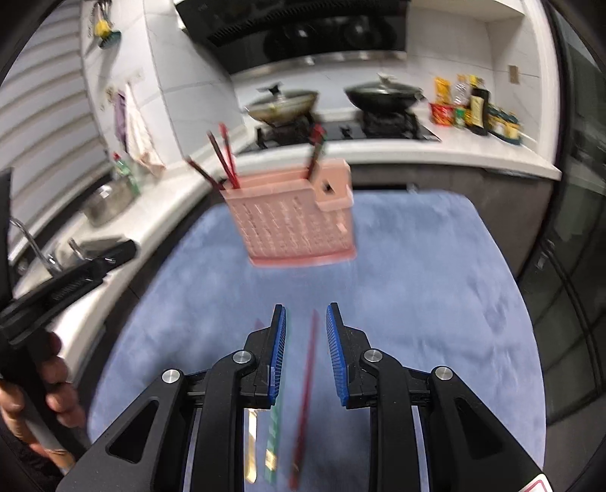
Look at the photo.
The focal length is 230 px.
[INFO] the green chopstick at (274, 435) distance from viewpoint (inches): 7.9
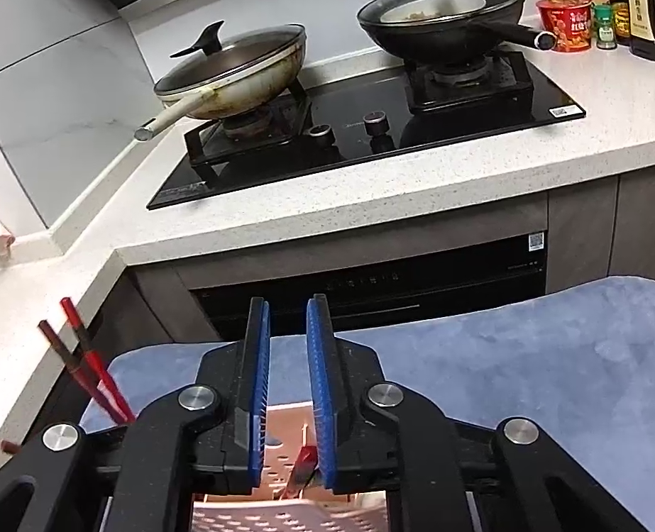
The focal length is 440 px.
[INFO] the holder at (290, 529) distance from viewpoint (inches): 9.9
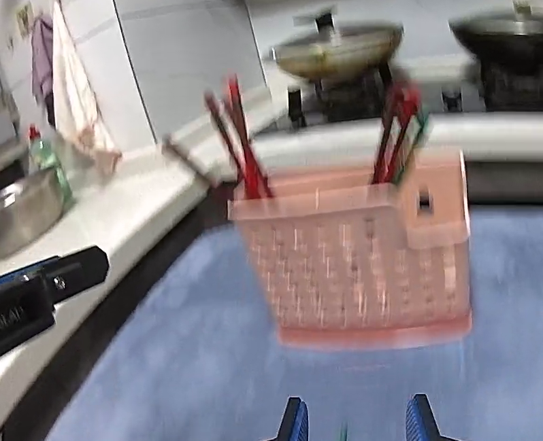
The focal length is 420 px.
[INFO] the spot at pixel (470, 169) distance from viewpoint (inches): 25.9
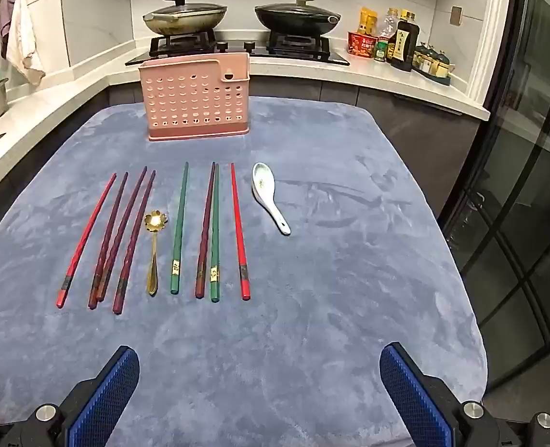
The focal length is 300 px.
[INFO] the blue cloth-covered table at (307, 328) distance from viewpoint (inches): 10.3
